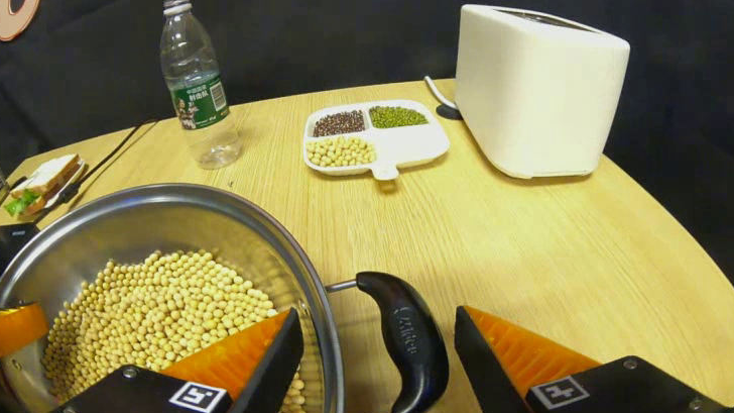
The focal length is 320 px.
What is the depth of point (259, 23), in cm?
48.0
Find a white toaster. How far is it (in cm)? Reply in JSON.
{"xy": [539, 64], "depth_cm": 20.4}
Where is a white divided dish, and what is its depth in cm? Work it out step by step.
Location: (409, 144)
Opposite edges: (302, 140), (449, 140)
Size in pixels = 449 − 302 = 147 px
Physical size ≈ 15.4 cm
Depth = focal length × physical size / size in pixels = 320 × 15.4 / 147 = 33.5 cm
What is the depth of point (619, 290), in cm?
16.5
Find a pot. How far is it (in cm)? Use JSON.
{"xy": [167, 217], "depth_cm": 19.1}
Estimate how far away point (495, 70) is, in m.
0.253
